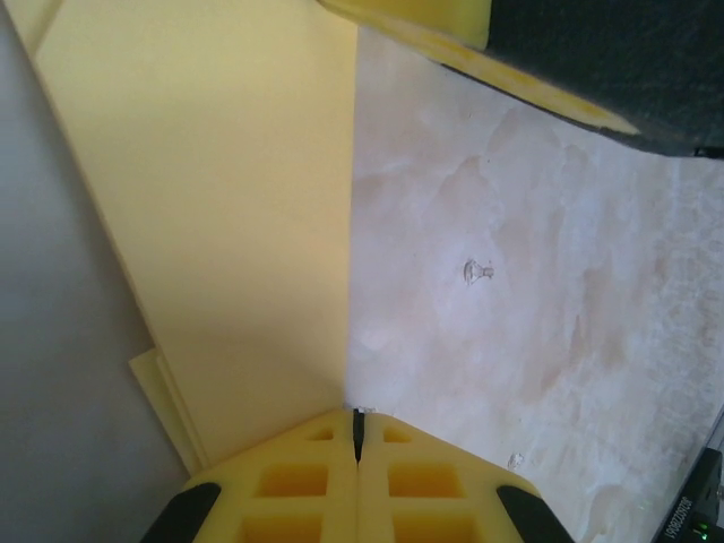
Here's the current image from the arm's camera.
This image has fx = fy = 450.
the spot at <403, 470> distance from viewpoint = 0.07 m.
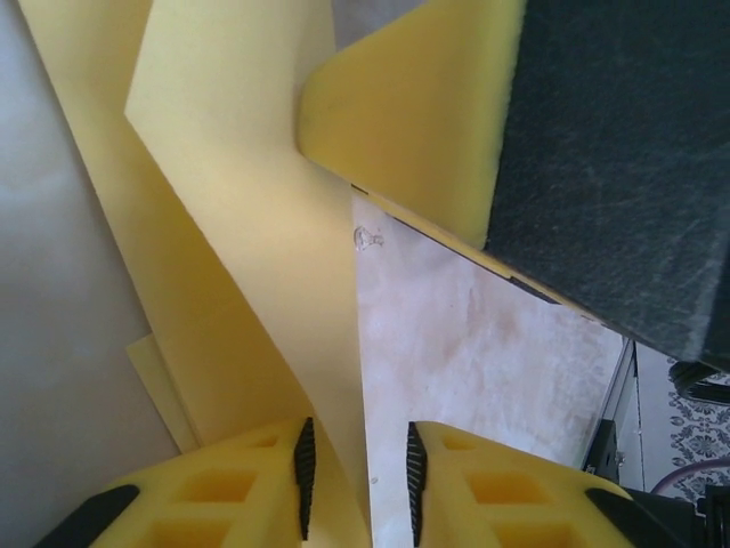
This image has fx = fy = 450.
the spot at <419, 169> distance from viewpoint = 0.06 m.
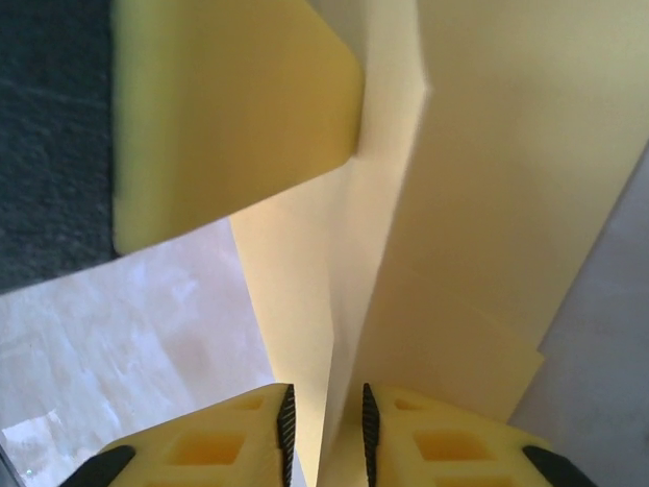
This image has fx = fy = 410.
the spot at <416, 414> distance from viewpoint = 0.07 m.
